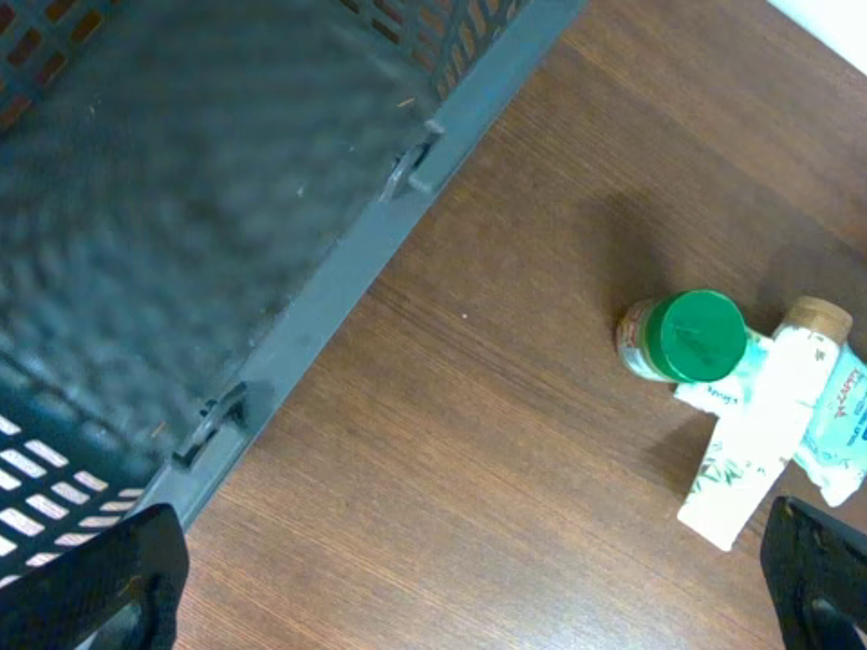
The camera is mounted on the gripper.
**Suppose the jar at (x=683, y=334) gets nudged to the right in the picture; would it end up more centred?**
no

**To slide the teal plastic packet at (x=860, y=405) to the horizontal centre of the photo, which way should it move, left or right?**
left

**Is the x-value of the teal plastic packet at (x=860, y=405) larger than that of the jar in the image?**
yes

